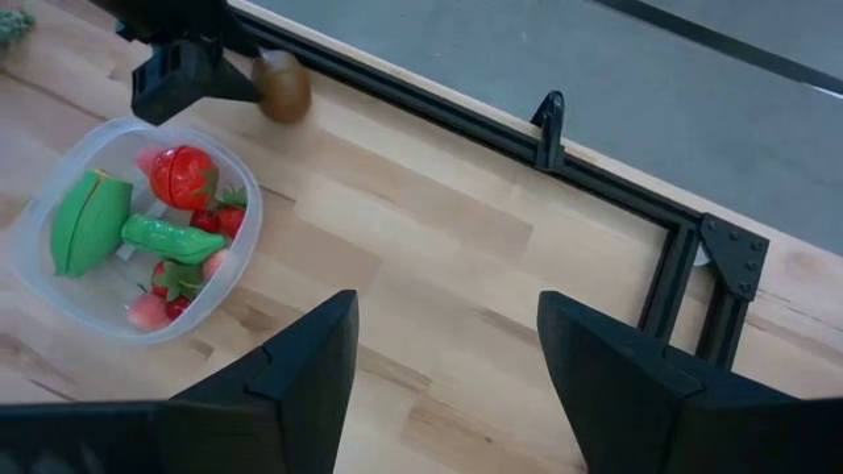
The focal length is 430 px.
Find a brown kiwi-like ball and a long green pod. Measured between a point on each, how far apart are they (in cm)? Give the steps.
Brown kiwi-like ball: pixel (279, 73), depth ≈ 36.7 cm
Long green pod: pixel (186, 244), depth ≈ 33.8 cm
Offset across the image ≈ 16.1 cm
Depth offset = 36.7 − 33.8 = 2.9 cm
Total distance = √(offset across the image² + depth offset²) = √(16.1² + 2.9²) = 16.4 cm
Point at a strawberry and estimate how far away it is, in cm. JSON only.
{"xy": [203, 217], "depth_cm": 36.0}
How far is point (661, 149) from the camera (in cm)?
130.4
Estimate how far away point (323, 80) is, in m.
0.423
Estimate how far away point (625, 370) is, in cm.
7.1
